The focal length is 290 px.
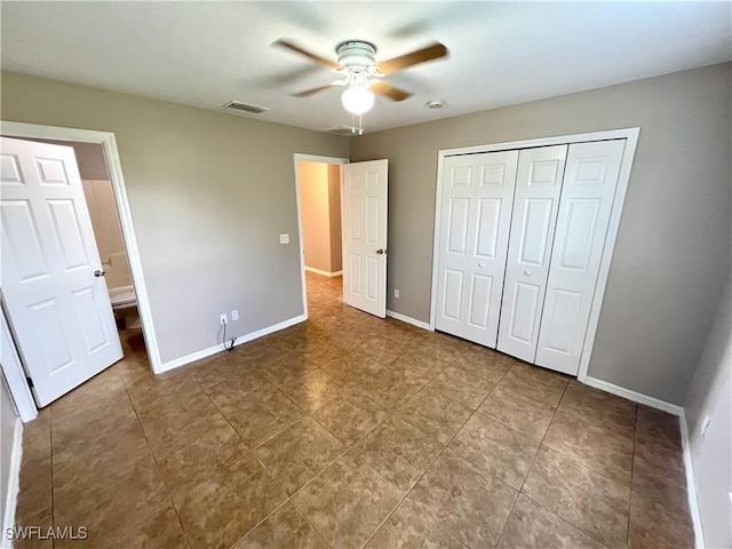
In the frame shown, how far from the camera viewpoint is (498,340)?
305 cm

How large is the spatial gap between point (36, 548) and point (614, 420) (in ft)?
11.4

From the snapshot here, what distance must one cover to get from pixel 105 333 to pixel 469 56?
12.2ft

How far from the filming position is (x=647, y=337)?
7.27ft

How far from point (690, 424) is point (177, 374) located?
3990 millimetres

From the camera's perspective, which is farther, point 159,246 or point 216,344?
point 216,344

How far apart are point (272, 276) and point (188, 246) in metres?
0.95

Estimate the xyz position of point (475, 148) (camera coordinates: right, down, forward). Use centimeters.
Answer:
(106, -123, 283)

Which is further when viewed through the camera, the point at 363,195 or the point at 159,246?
the point at 363,195

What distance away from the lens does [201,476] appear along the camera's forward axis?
1.72 metres

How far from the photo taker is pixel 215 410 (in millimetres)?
2268

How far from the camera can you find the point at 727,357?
1.60 metres

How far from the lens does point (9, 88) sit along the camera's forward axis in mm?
1803

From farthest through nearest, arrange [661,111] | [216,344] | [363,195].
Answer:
1. [363,195]
2. [216,344]
3. [661,111]

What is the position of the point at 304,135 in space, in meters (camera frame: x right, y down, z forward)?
(-0.72, -1.63, 3.41)

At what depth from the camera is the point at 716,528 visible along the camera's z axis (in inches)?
50.1

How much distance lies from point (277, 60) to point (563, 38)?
1531 millimetres

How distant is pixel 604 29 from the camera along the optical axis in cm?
139

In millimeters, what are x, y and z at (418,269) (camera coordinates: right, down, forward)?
(639, -63, 3576)

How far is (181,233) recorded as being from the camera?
8.77 ft

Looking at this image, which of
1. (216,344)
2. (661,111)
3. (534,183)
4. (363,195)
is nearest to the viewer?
(661,111)

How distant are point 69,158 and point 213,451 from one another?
2630 millimetres

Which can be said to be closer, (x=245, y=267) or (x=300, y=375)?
(x=300, y=375)
